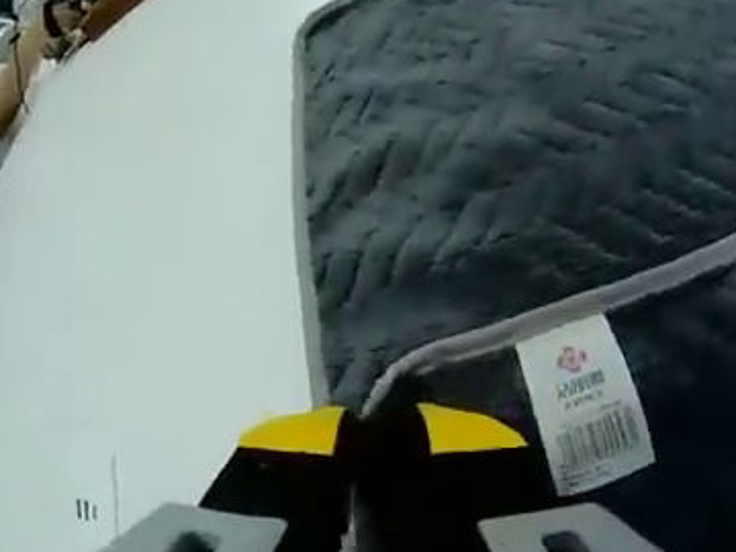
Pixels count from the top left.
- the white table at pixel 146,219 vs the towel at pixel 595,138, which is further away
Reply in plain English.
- That's the white table.
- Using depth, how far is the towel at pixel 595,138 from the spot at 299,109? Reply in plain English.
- Estimated: 6.3 in.
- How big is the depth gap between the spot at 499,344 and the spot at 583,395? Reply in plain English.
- Looks like 0.8 in.
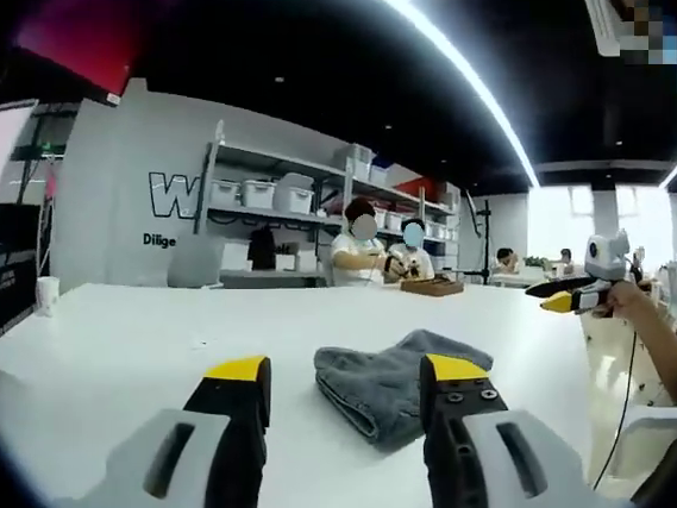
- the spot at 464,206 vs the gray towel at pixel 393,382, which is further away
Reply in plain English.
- That's the spot at 464,206.
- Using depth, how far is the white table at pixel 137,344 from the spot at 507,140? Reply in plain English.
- Estimated: 189.7 in.
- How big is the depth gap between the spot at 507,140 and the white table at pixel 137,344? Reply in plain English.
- Looks like 114.5 in.
